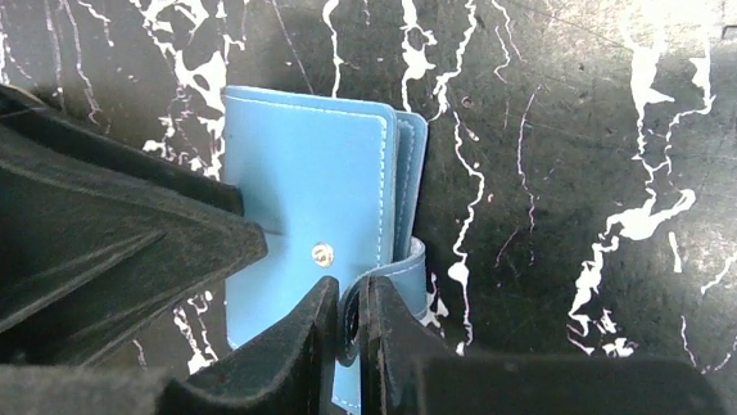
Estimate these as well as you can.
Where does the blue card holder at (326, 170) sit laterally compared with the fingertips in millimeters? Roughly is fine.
left 8
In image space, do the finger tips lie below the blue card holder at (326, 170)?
yes
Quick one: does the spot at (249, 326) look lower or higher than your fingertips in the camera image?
lower
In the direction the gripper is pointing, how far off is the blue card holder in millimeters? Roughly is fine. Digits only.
36
